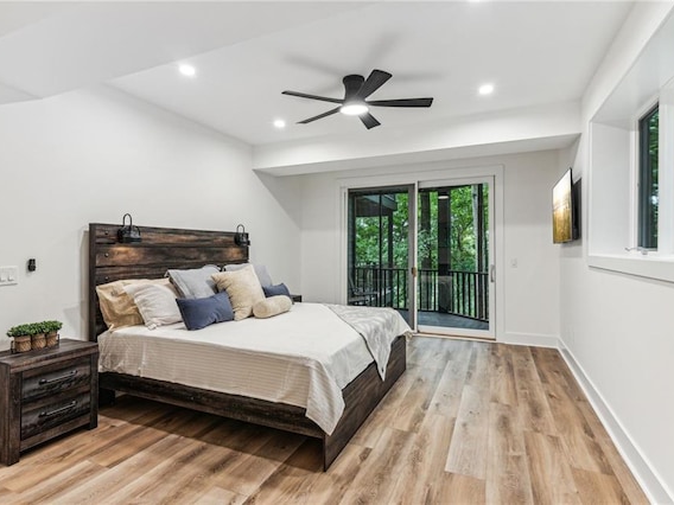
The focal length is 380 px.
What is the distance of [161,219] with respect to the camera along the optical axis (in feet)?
12.3

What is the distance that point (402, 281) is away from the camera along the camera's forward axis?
570cm

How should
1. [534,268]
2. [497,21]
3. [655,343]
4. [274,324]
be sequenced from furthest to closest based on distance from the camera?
[534,268] → [274,324] → [497,21] → [655,343]

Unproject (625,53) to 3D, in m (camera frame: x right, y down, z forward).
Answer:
(1.77, -1.22, 2.36)

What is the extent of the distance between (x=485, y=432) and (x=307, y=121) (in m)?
2.92

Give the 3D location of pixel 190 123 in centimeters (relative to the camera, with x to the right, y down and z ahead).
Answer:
(-161, -141, 410)

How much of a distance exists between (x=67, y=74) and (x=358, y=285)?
15.1ft

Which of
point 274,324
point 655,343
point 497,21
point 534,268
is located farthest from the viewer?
point 534,268

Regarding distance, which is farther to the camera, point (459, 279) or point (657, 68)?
point (459, 279)

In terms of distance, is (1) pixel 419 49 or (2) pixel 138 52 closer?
(2) pixel 138 52

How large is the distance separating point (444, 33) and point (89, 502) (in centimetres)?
340

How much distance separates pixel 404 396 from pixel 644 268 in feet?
6.46

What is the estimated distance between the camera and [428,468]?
2184 mm

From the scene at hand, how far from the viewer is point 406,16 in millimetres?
2322

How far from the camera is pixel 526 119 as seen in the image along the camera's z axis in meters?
3.88

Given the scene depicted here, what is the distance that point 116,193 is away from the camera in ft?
10.9

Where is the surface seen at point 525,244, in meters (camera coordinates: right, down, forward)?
(2.42, -0.10, 4.93)

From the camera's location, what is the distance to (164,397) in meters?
2.74

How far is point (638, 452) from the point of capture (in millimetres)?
2112

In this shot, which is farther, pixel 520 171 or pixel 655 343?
pixel 520 171

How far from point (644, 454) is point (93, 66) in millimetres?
3762

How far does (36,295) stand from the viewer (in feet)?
8.83

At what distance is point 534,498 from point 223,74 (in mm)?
3513
